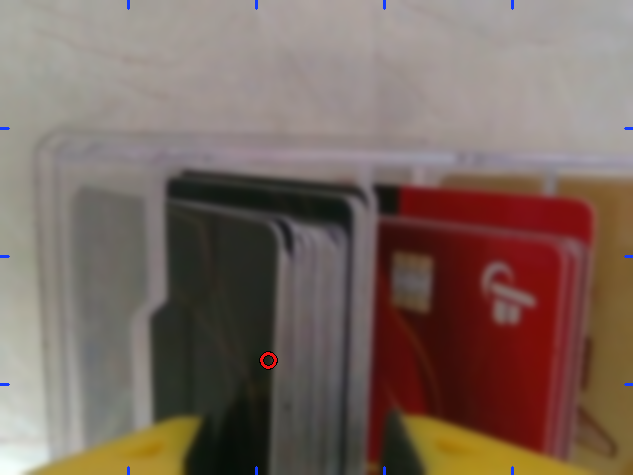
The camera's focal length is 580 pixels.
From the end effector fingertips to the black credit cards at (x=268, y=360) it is 0.7 inches.
